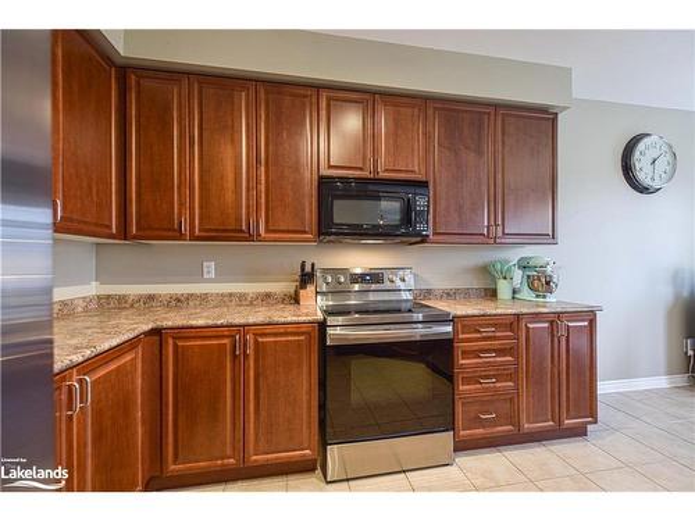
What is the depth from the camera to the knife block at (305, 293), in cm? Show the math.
Edge pixels: (308, 284), (308, 306)
True size across the view ≈ 14.1 cm
Size in the image = 306 - 284 = 22 px
Focal length ≈ 350 px
Distance from the camera = focal length × true size / size in the image = 350 × 14.1 / 22 = 224.3 cm
